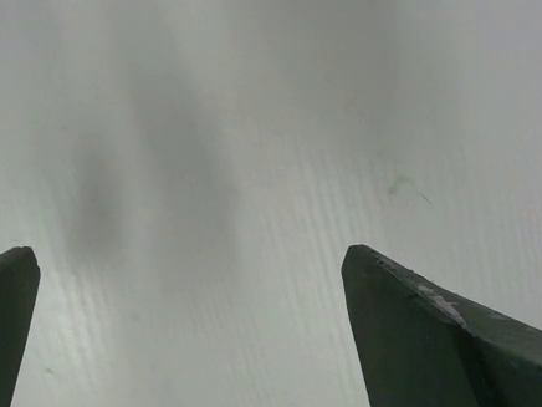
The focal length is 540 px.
The surface at <371, 383> lies at a distance from the surface at <333, 118> of about 12.3 cm.
Out of the surface at <371, 383> and the surface at <156, 18>, closest to the camera is the surface at <371, 383>.
The camera is separated from the surface at <333, 118> by 22.8 cm.
